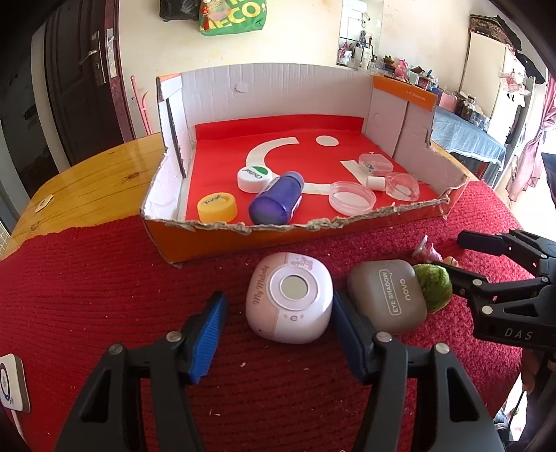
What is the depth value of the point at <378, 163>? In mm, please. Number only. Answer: 205
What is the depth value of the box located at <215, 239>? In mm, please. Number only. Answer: 118
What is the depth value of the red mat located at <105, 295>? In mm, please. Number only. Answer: 117
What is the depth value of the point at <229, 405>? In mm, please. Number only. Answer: 85
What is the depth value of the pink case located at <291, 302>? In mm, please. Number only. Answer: 97
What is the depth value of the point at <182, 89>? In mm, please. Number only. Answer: 195
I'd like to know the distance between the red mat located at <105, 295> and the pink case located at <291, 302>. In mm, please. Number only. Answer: 137
